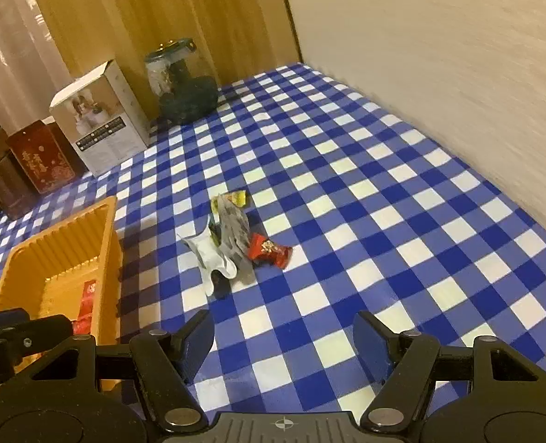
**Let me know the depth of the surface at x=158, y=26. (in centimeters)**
63.4

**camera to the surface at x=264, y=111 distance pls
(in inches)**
24.6

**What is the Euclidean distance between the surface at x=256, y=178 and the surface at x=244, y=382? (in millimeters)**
283

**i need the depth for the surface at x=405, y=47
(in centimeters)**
39.4

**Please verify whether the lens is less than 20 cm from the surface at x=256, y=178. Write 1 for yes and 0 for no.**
0

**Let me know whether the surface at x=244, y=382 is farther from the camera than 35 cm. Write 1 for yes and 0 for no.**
0

